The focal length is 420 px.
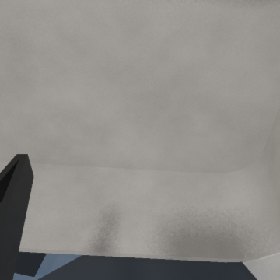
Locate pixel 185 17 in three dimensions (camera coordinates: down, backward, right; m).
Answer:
(-0.061, -0.208, 0.022)

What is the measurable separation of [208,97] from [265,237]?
86mm

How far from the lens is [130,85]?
238 millimetres

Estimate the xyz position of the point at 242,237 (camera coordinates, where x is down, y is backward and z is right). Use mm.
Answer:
(58, -248, 61)

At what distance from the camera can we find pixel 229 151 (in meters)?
0.272

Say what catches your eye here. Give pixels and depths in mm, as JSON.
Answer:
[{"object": "bin", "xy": [131, 117], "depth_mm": 254}]

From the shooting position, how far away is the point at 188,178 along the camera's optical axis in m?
0.283

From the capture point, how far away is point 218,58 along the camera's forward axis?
0.223 metres

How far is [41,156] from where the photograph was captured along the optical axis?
0.920 ft

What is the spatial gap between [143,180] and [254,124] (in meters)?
0.081

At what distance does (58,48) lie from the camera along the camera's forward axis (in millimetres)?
222

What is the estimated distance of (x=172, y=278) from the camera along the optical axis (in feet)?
1.302

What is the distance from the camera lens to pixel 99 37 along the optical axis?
217 mm

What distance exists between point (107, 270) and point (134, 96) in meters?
0.208
